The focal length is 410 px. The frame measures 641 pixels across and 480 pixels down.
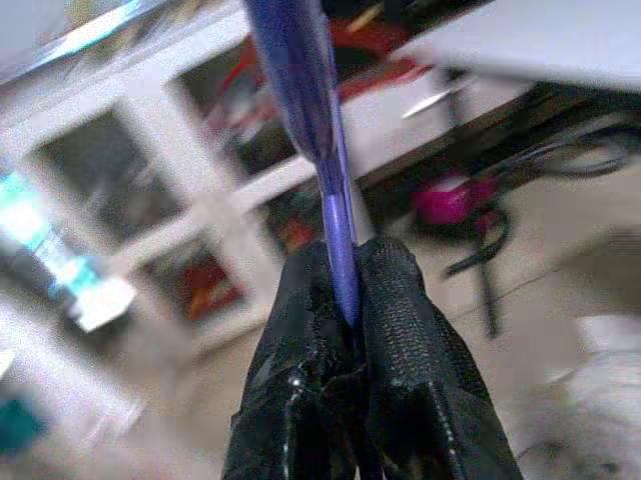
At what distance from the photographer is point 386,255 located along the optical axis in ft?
0.255

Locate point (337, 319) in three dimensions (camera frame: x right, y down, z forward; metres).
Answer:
(0.003, 0.015, 0.069)

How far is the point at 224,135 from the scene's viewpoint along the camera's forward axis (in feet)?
3.318

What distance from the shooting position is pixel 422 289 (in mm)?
74

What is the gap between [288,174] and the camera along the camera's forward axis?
1.082 metres

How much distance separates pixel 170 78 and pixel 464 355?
0.998 metres

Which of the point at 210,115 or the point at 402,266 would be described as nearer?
the point at 402,266

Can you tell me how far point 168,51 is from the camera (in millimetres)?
880

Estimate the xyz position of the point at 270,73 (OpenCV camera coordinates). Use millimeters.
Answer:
(-8, -25, 63)

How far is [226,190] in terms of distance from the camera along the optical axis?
1.076 m

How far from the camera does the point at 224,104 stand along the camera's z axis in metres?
0.965

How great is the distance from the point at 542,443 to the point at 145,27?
1.188 meters

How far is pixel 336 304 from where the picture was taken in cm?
7.5

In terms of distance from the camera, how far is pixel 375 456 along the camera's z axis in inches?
2.56

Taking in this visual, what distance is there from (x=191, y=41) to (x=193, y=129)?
0.197 meters

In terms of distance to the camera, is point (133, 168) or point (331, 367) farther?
point (133, 168)

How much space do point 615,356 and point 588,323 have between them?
126mm

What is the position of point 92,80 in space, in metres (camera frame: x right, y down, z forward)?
(-0.501, -0.338, 0.884)

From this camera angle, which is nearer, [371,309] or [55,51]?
[371,309]

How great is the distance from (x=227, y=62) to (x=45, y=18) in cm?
38.1

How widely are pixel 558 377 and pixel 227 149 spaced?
0.933 metres
